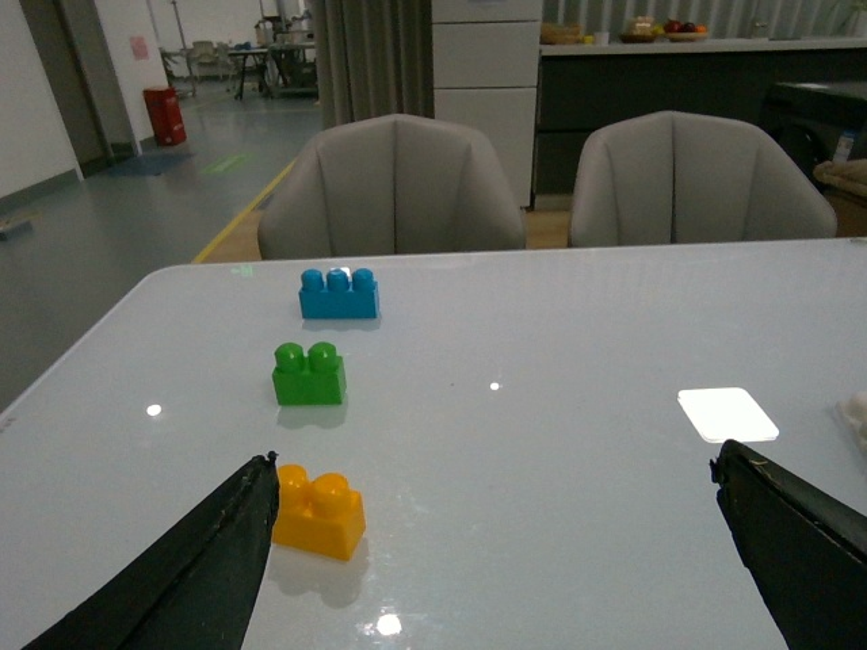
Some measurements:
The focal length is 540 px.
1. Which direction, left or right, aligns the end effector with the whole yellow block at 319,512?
left
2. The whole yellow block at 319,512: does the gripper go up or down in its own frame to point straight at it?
down
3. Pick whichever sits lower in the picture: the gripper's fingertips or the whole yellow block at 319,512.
the whole yellow block at 319,512
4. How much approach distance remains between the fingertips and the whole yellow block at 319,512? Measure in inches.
about 7.0 in
